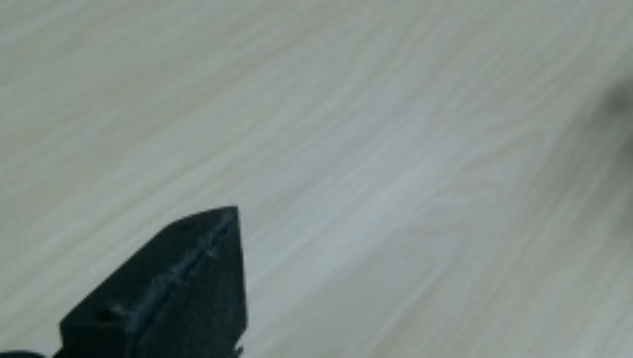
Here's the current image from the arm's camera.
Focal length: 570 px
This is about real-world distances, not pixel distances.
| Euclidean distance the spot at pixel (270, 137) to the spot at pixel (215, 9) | 0.116 meters |
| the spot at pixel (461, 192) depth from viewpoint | 0.334 meters |
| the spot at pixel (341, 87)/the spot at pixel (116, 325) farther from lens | the spot at pixel (341, 87) |
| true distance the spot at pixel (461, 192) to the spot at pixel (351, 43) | 0.136 meters |
